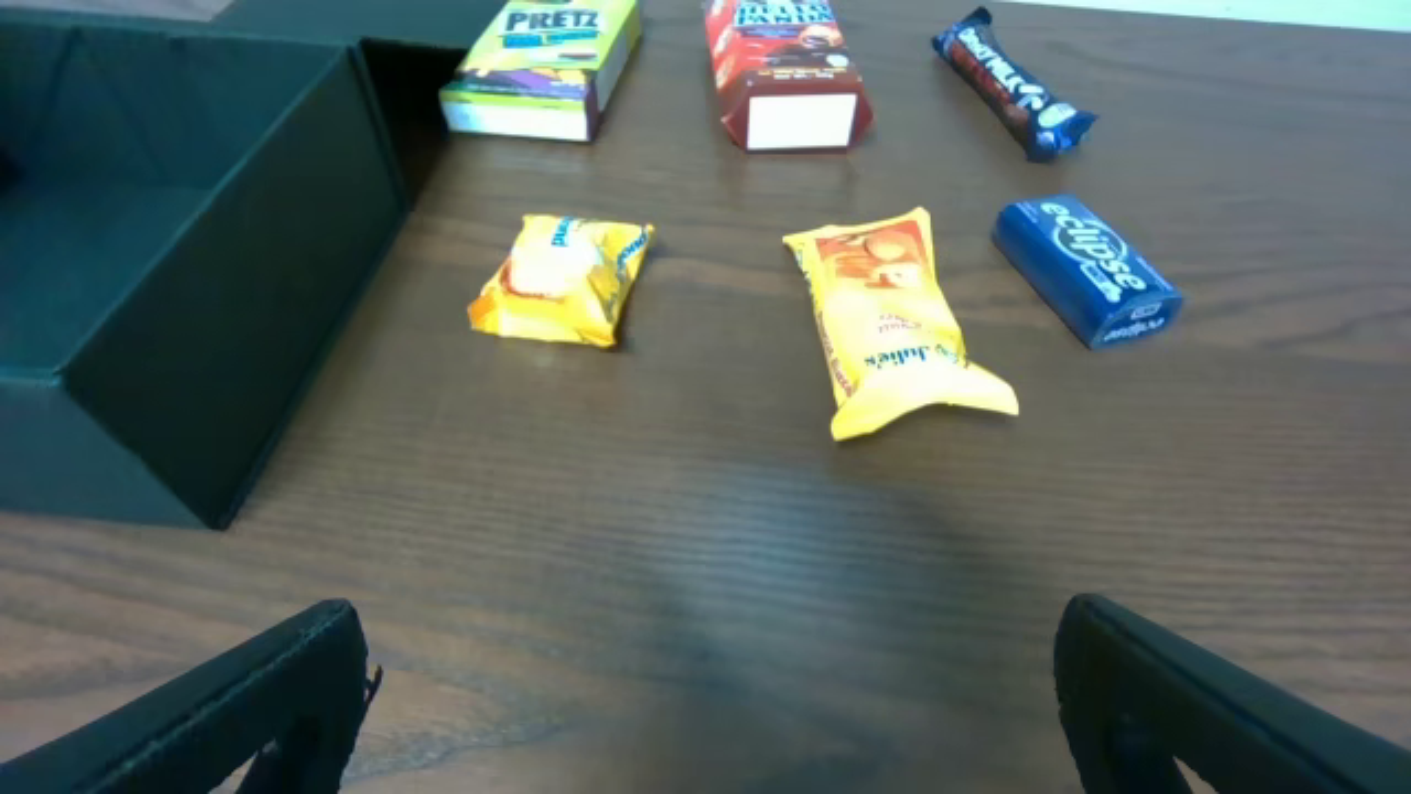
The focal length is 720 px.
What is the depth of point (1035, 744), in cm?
20.0
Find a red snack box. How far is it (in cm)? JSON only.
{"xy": [796, 106], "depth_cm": 36.4}
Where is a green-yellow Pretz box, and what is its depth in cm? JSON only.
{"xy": [541, 67], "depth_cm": 38.2}
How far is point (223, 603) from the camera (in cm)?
21.9
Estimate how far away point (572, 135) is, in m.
0.382
